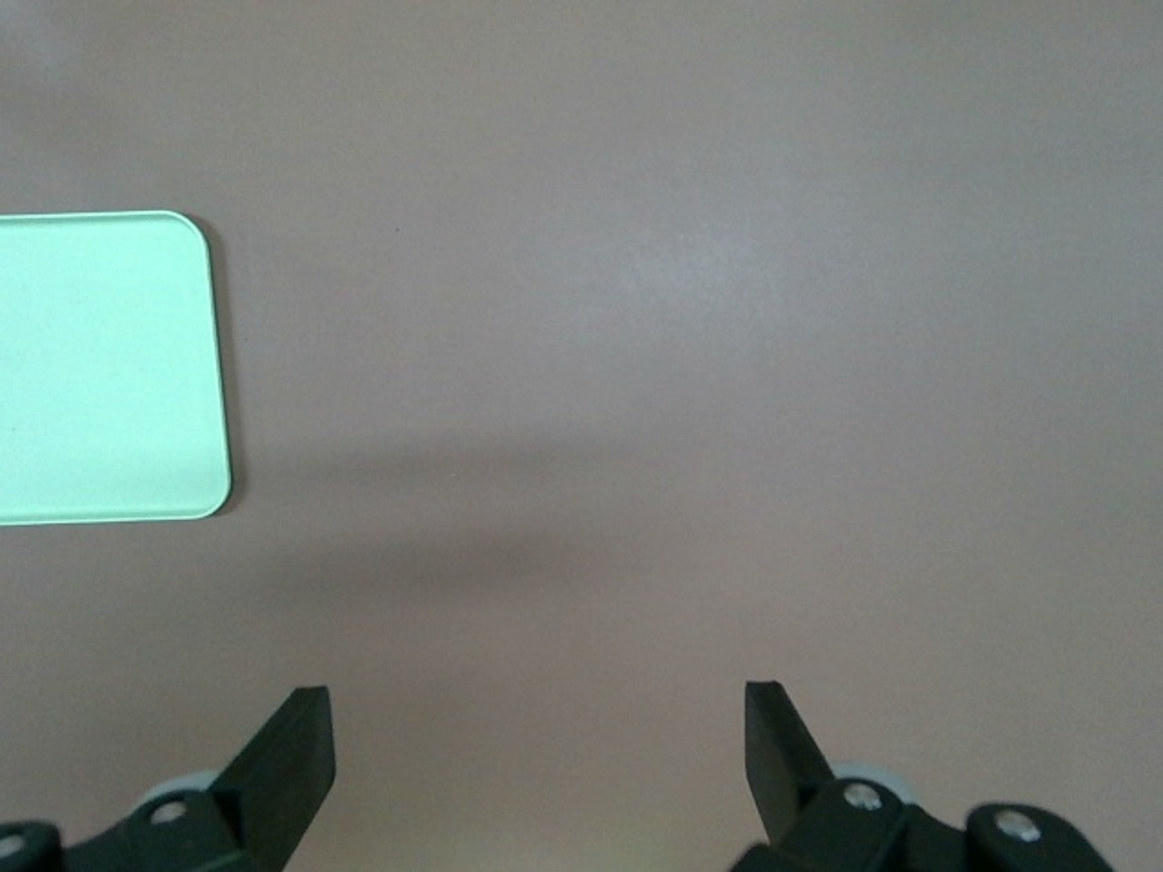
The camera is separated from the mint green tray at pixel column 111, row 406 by 61.4 cm.
